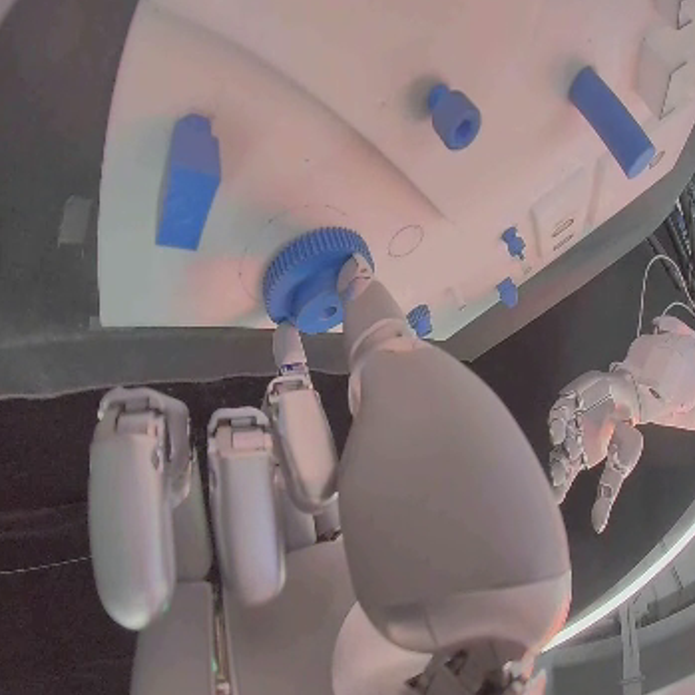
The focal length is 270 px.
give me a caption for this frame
A robot hand grips a toothed blue gear over a pale board with other blue parts, with a second robot hand off to the right.
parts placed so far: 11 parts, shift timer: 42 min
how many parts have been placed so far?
11 parts
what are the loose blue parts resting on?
They're resting on a pale, light-coloured board.
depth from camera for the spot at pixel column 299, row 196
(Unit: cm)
10.1
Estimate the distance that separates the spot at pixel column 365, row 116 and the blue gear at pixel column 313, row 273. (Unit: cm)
6.6
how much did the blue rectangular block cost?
I can't tell its price from the photo.
